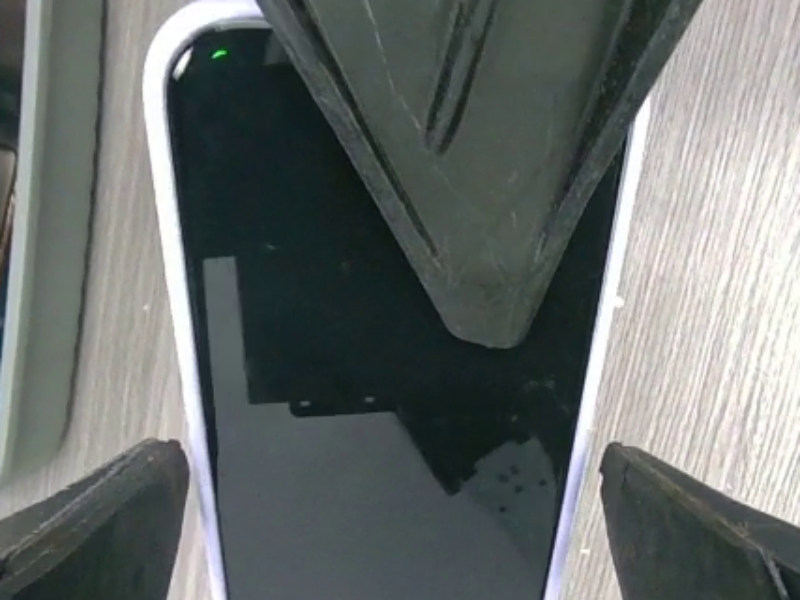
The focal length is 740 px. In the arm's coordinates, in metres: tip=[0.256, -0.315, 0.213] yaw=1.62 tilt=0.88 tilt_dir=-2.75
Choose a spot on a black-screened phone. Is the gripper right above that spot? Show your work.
Black-screened phone: pixel (373, 475)
Going straight down, the gripper lands at: (395, 456)
Offset right in the picture: about -0.001 m
Offset up in the picture: about -0.002 m
Picture right, in the arm's axes = (cos(yaw), sin(yaw)) = (cos(1.62), sin(1.62)) = (-0.049, 0.999)
Picture up, in the arm's axes = (-sin(yaw), cos(yaw)) = (-0.999, -0.049)
Move = offset right * picture right + offset up * picture up = -0.001 * (-0.049, 0.999) + (-0.002) * (-0.999, -0.049) = (0.002, -0.001) m
New position = tip + move = (0.256, -0.315) + (0.002, -0.001) = (0.258, -0.316) m
Length of the move = sqrt(0.002^2 + (-0.001)^2) = 0.002 m
Lined up (within 0.02 m)? 0.002 < 0.02, so yes
